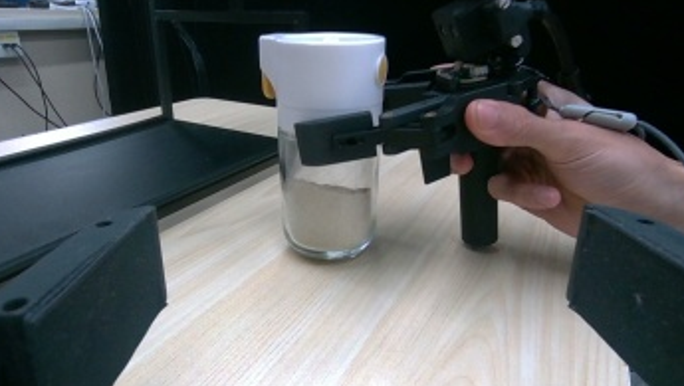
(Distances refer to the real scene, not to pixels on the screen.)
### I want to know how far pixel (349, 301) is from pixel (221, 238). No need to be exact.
10 centimeters

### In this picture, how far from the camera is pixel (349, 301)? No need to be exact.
22 centimeters

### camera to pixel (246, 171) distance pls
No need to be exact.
38 centimeters

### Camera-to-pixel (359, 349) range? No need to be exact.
19 centimeters

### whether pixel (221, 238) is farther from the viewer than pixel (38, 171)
no

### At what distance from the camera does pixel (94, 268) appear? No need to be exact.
7 centimeters

